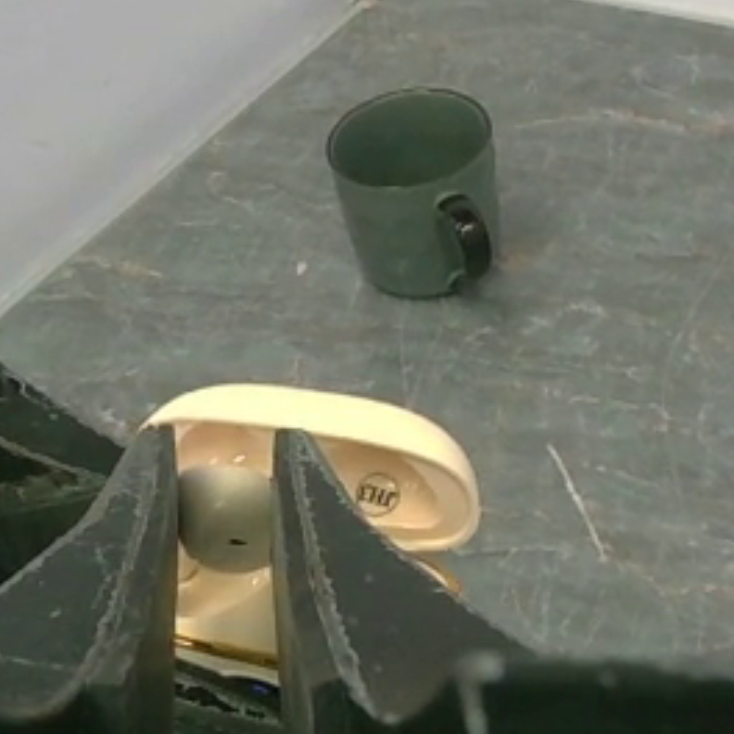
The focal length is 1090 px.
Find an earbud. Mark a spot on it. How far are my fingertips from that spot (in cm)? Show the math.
Where the fingertips would meet: at (228, 457), depth ≈ 14.9 cm
Earbud: at (226, 499), depth ≈ 15.1 cm
Ahead = object depth − fingertip depth = 15.1 − 14.9 = 0.2 cm
Right of the fingertips ≈ 0.0 cm
Down from the fingertips ≈ 0.6 cm
Distance = √(ahead² + right² + down²) = √(0.2² + 0.0² + 0.6²) = 0.6 cm
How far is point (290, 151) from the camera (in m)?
0.758
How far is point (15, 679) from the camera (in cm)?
7.1
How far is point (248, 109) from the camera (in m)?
0.806
